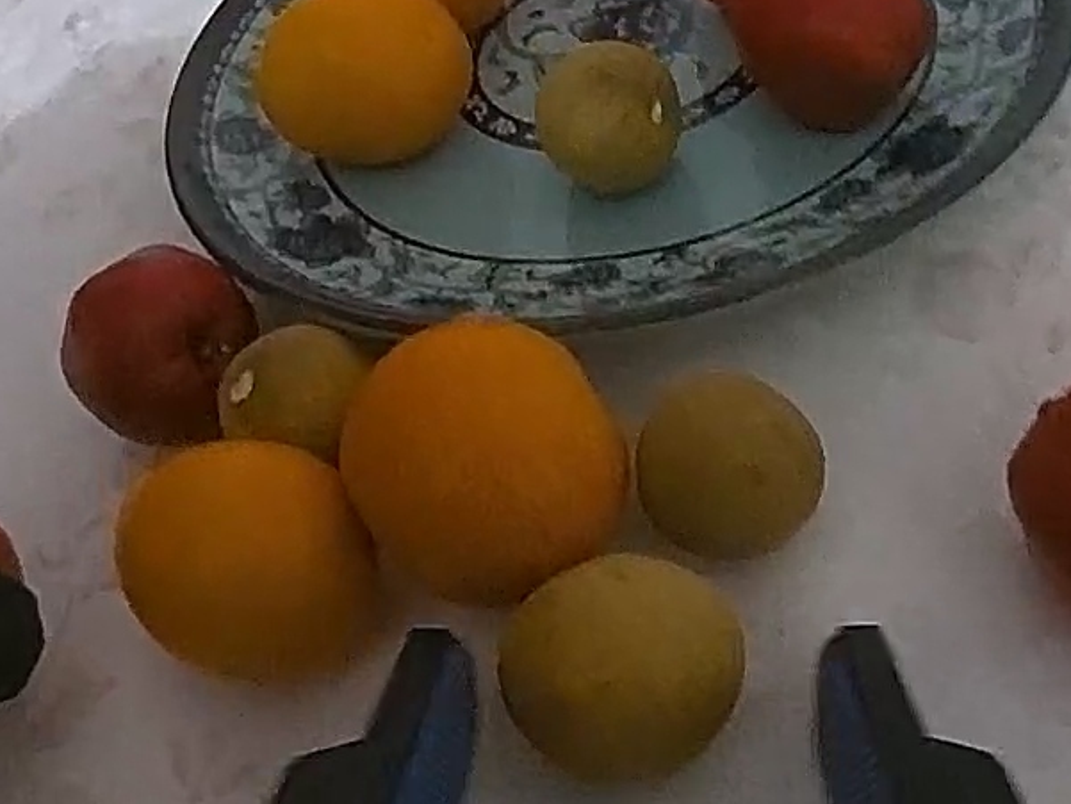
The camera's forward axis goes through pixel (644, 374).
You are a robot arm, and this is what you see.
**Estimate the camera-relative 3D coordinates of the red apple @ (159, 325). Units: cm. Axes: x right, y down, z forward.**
(-7.2, -0.8, 15.1)

